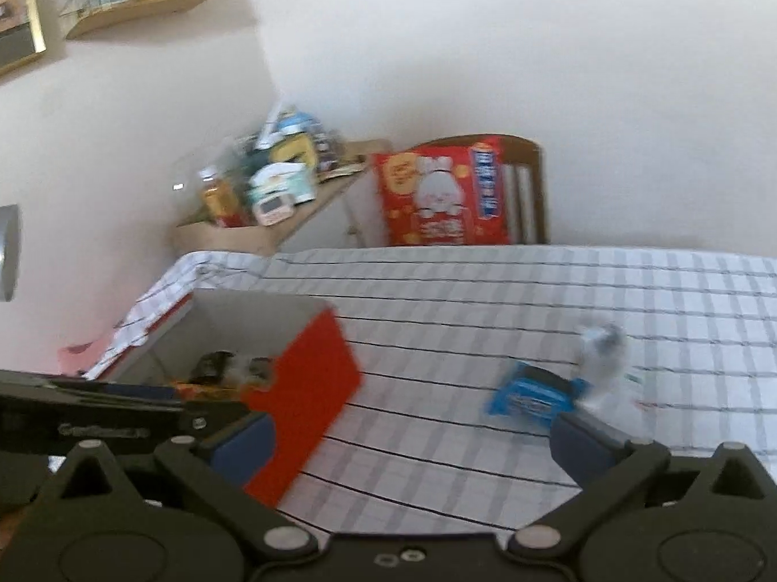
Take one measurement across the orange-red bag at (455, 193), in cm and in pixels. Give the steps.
Physical size ~ 33.3 cm
Opposite edges: (382, 199), (503, 190)
Size in pixels = sqrt((503 - 382)**2 + (199 - 190)**2) = 121 px
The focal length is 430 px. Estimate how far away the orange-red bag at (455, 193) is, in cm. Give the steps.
Distance = focal length * physical size / size in pixels = 430 * 33.3 / 121 = 118.3 cm
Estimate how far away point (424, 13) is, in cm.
92.4
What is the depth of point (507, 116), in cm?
104.2
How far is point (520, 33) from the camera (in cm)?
88.4
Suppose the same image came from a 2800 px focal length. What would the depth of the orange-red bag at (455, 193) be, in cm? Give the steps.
Distance = focal length * physical size / size in pixels = 2800 * 33.3 / 121 = 770.6 cm
